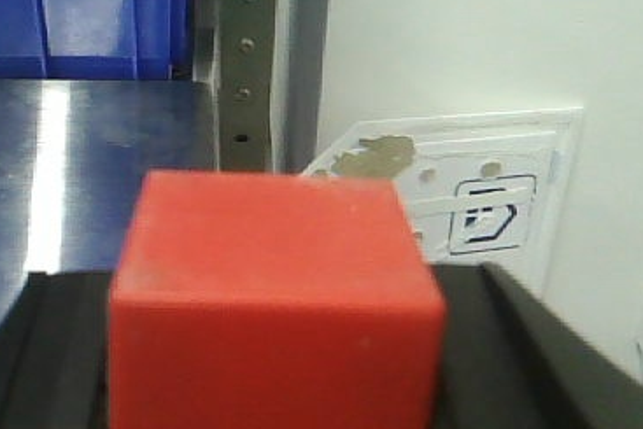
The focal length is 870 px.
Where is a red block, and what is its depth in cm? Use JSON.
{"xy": [279, 309], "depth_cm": 8.7}
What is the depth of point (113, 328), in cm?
8.8
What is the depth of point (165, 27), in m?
0.62
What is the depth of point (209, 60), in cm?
67.1
